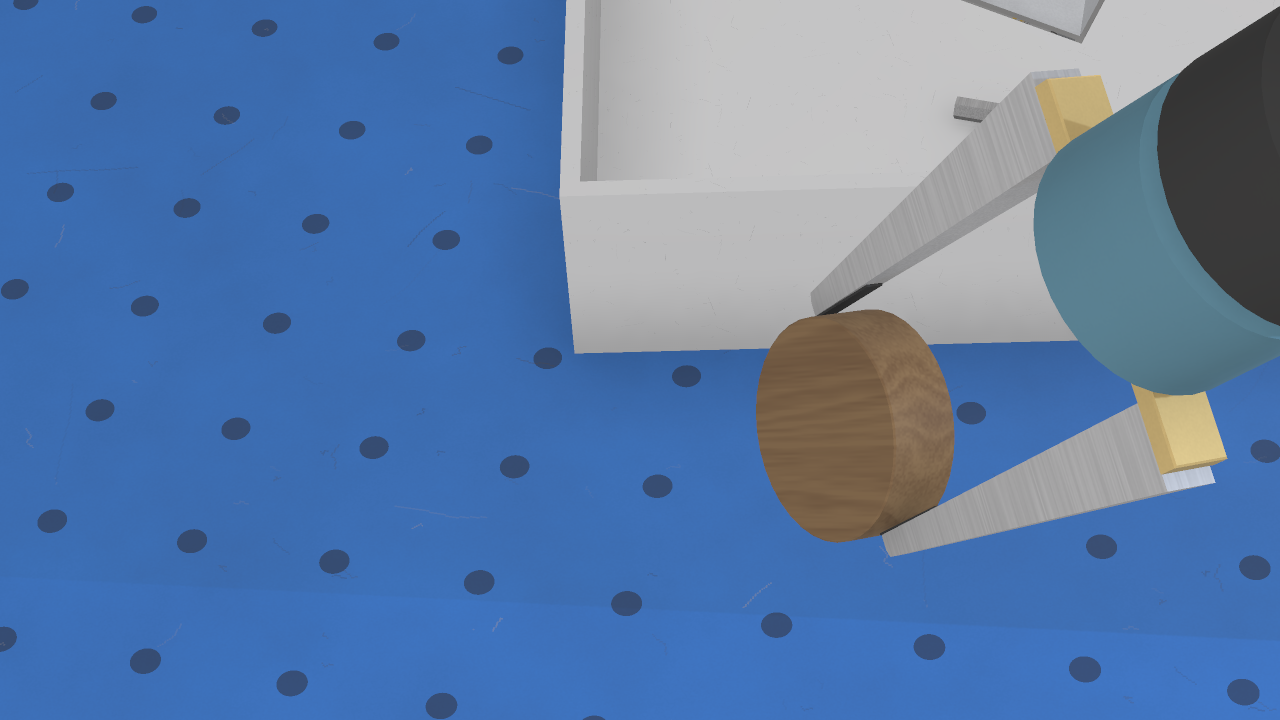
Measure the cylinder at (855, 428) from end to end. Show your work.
Real span ≈ 6.1 cm
Edges: (836, 313), (873, 536)
Span in pixels = √((873 − 836)² + (536 − 313)²) = 226 px
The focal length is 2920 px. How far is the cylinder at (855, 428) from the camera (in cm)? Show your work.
Distance = focal length × real span ÷ span in pixels = 2920 × 6.1 ÷ 226 = 78.8 cm
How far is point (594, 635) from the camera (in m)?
0.90
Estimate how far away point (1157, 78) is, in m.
1.05
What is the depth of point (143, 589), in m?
0.92
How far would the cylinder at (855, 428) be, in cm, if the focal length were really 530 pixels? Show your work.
Distance = focal length × real span ÷ span in pixels = 530 × 6.1 ÷ 226 = 14.3 cm
